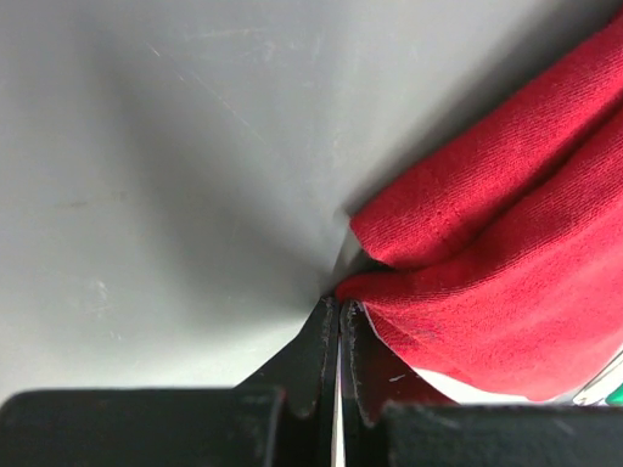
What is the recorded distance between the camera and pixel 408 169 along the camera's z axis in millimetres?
122

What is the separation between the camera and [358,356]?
9.3cm

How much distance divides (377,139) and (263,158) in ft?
0.091

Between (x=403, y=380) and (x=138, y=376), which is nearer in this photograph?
(x=403, y=380)

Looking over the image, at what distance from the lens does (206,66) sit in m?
0.080

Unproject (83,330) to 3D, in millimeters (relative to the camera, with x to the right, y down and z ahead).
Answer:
(-51, 22, 109)

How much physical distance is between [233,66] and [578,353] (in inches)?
7.50

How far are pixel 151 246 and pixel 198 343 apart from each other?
4.2 centimetres

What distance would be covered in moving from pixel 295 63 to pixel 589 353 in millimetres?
192

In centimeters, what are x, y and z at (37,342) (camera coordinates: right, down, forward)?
(-6.0, 2.4, 10.5)

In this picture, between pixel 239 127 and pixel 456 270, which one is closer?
pixel 239 127

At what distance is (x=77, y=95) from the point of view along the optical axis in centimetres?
7.4

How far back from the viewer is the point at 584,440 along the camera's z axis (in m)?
0.030

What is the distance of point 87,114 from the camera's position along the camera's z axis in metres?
0.077

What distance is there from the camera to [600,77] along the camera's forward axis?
111mm

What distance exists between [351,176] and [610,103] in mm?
69

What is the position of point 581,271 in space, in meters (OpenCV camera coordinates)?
(0.089, 0.013, 0.151)

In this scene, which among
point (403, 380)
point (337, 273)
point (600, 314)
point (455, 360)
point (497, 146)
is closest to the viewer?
point (403, 380)

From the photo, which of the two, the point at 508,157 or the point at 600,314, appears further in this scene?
the point at 600,314

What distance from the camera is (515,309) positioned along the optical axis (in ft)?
0.483

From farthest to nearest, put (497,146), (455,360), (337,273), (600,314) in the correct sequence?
(600,314) > (455,360) > (337,273) > (497,146)

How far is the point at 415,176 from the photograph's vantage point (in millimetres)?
120

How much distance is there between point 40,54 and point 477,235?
0.109 meters
